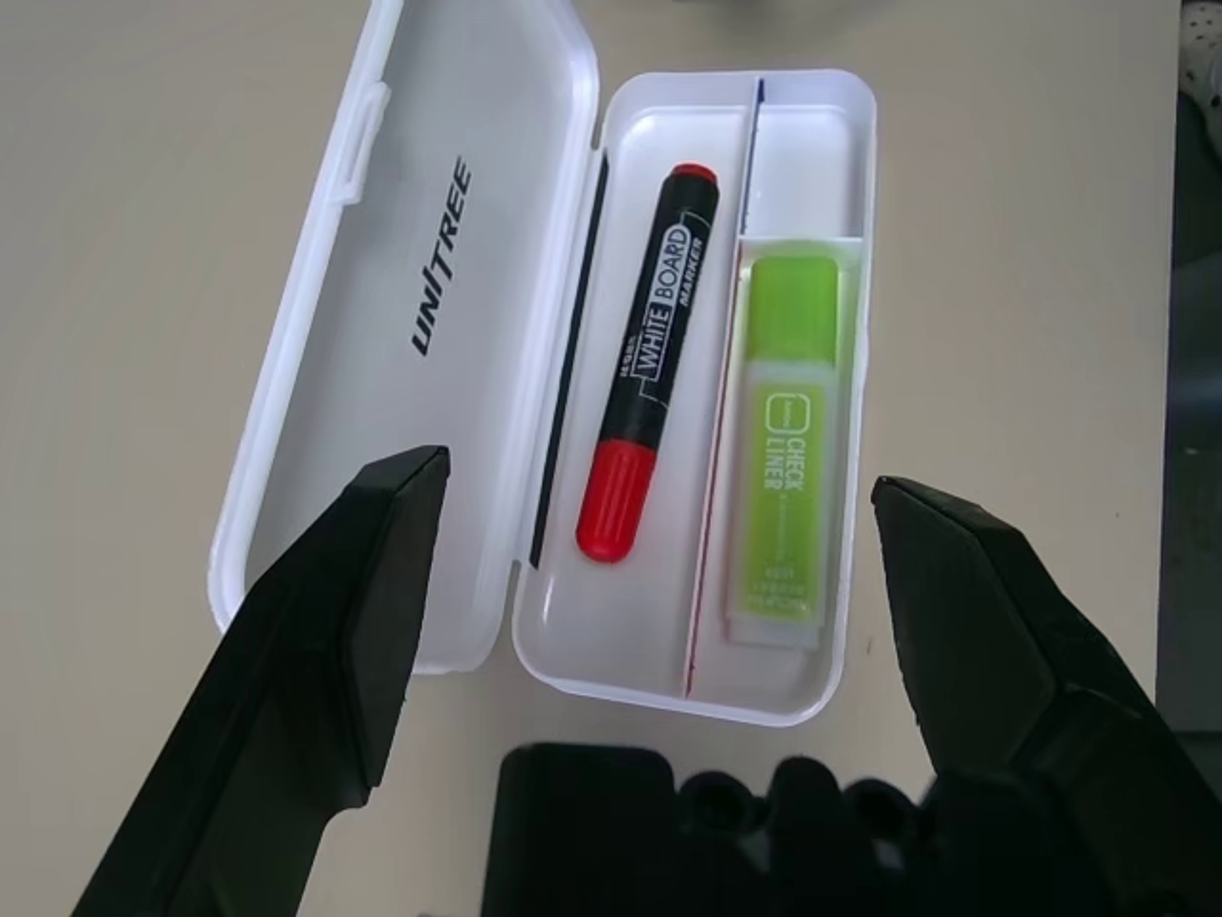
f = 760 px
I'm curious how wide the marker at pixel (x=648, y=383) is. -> 0.017 metres
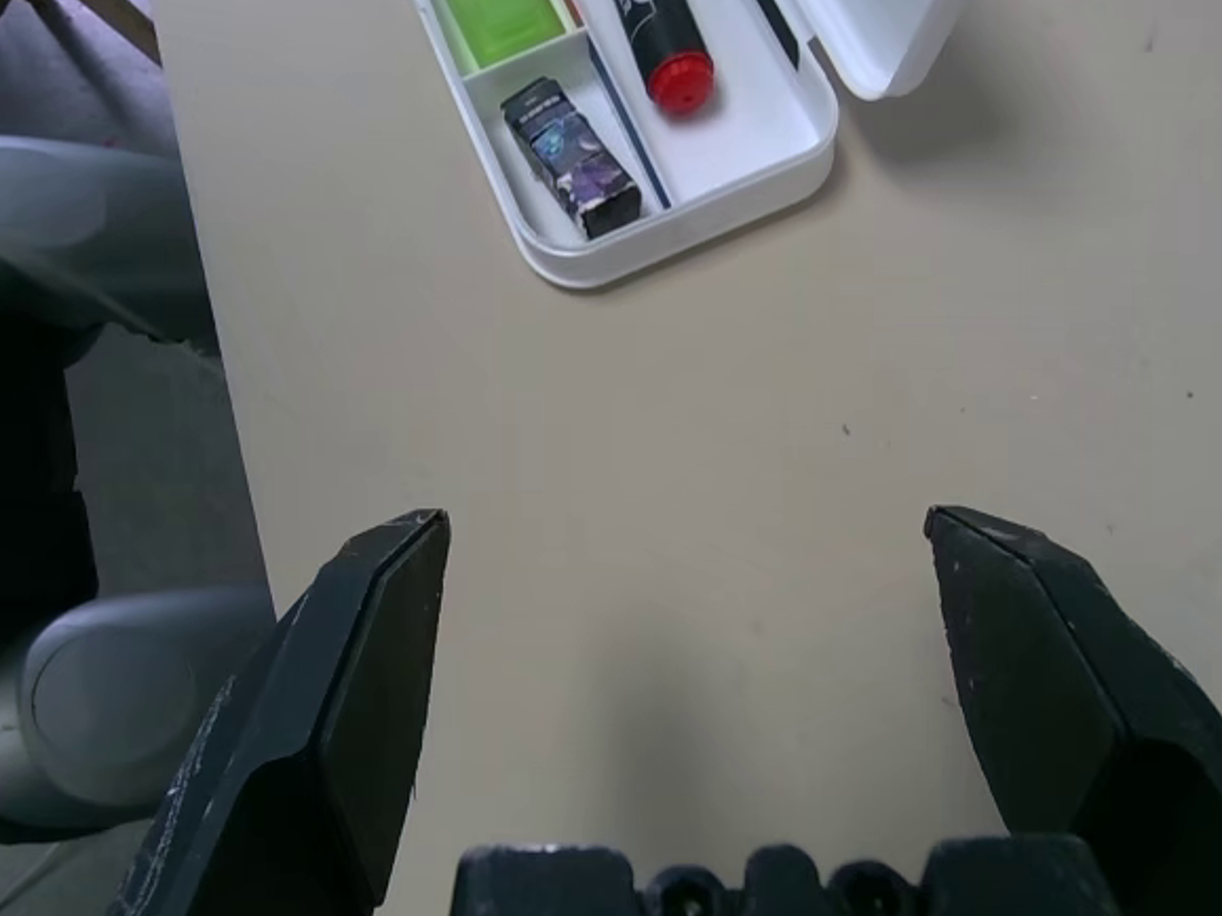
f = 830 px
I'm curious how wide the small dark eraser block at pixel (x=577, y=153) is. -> 0.017 metres
